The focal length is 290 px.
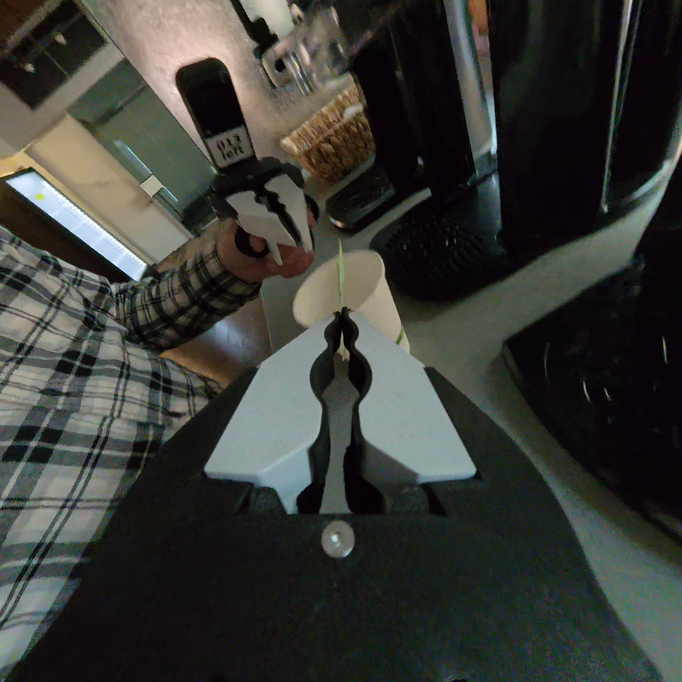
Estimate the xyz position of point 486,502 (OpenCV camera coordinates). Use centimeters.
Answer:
(3.0, 3.3, 5.9)

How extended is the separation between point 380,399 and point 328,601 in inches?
1.88

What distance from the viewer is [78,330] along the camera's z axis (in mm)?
272

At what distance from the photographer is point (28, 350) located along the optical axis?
0.226 meters

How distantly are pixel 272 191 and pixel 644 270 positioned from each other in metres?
0.306

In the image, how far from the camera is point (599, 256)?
26.6 centimetres

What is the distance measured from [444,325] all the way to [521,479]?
25.5 cm

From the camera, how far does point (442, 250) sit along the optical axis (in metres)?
0.346

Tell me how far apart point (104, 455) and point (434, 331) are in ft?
1.020

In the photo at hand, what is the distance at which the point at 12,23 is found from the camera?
343.0cm

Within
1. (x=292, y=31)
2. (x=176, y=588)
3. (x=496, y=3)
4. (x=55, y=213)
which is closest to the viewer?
(x=176, y=588)

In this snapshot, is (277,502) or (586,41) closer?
(277,502)

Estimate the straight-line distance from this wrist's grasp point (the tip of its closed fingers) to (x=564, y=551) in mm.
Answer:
121

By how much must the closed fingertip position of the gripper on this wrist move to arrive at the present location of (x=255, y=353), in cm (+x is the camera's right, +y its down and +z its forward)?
(-70.8, 11.9, 221.9)

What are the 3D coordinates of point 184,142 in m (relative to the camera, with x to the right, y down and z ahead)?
(-2.597, -3.301, 4.761)

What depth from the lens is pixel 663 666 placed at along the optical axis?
0.132m

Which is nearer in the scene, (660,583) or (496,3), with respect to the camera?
(660,583)

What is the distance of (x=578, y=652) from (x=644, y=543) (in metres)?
0.190

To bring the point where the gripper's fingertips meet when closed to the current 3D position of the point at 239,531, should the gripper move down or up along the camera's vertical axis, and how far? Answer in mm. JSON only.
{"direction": "down", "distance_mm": 48}

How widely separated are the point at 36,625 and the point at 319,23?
43.0 cm

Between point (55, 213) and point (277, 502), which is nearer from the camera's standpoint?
point (277, 502)

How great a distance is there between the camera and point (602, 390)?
0.190 meters

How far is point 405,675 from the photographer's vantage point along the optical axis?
3.7 cm

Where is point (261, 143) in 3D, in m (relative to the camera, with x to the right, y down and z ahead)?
(-0.247, -0.619, 0.896)

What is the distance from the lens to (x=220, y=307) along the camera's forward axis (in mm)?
400

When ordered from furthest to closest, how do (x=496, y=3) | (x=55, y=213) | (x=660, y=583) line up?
1. (x=55, y=213)
2. (x=496, y=3)
3. (x=660, y=583)

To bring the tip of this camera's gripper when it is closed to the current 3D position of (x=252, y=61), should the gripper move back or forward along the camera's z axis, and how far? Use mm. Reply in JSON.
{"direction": "forward", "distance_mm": 623}
